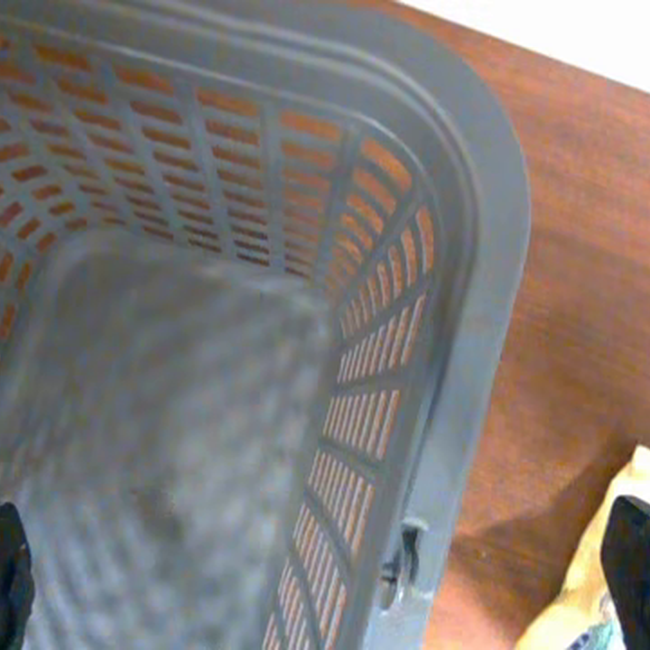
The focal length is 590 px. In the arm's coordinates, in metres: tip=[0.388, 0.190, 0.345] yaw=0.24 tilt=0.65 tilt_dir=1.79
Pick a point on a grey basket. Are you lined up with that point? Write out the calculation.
Grey basket: at (134, 224)
Spot straight below the gripper: (311, 462)
Gap right in the picture ≈ -0.128 m
Gap up in the picture ≈ 0.165 m
Picture right, in the arm's axes = (cos(yaw), sin(yaw)) = (cos(0.24), sin(0.24)) = (0.971, 0.238)
Picture up, in the arm's axes = (-sin(yaw), cos(yaw)) = (-0.238, 0.971)
Move = gap right × picture right + gap up × picture up = -0.128 × (0.971, 0.238) + 0.165 × (-0.238, 0.971) = (-0.164, 0.130) m
New position = tip + move = (0.388, 0.190) + (-0.164, 0.130) = (0.224, 0.320) m
Distance to move = √((-0.164)² + 0.130²) = 0.209 m
Lined up (within 0.02 m)? 0.209 ≥ 0.02, so no
